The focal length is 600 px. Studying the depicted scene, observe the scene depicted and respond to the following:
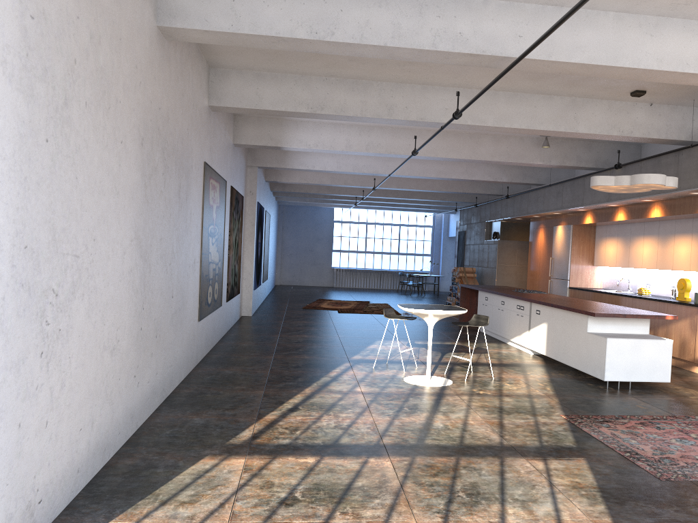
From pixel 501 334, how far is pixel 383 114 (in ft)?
17.2

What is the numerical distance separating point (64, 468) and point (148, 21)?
3.50 m

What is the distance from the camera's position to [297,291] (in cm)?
2296

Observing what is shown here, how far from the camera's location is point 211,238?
28.9ft

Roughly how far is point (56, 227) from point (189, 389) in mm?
3690

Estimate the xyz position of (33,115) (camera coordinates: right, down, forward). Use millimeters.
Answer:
(-1665, -777, 2940)

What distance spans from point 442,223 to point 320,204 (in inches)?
229

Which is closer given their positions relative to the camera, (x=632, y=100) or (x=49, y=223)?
(x=49, y=223)

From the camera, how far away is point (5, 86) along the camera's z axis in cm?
266

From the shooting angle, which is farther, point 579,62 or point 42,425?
point 579,62

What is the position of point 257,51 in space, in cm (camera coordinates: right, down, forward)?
(-142, -270, 730)

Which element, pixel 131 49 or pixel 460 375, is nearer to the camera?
pixel 131 49

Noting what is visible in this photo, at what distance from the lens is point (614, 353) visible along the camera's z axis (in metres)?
7.67

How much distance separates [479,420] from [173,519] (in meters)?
3.28

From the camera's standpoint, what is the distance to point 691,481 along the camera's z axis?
4.50 meters

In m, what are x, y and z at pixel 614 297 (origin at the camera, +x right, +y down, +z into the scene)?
(4.61, 0.43, 11.59)

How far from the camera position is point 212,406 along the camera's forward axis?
19.6 ft

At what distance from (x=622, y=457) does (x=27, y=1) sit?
510 centimetres

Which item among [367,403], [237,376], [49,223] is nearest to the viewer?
[49,223]

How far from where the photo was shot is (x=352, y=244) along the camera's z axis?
27.4 m

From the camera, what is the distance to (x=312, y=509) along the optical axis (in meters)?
3.71

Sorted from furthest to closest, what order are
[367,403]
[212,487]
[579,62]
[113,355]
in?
[367,403] → [579,62] → [113,355] → [212,487]

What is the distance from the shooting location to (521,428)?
573cm
